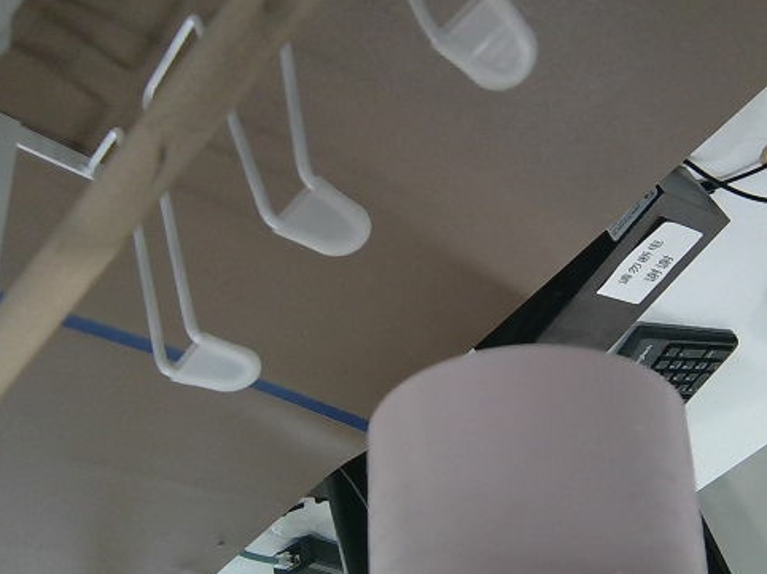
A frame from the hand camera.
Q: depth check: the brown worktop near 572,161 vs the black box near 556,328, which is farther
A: The black box.
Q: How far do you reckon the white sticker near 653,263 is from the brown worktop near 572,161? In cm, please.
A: 17 centimetres.
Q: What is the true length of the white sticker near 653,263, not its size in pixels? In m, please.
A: 0.08 metres.
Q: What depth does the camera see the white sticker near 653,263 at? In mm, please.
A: 573 millimetres.
